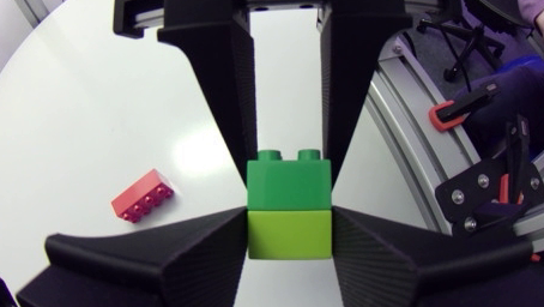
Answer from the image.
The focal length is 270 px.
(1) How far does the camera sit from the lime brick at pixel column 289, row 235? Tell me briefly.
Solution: The depth is 3.9 in.
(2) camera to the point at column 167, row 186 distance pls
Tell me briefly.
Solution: Approximately 10.4 in.
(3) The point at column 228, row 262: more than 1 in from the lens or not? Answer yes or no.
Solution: Yes.
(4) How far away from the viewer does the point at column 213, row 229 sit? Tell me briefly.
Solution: Somewhere near 2.7 in.
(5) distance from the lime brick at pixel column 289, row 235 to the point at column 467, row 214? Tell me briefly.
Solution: It's about 8.0 in.
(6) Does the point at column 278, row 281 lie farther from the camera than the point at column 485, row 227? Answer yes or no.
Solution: Yes.
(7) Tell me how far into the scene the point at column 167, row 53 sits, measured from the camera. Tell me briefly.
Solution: 14.5 in from the camera.
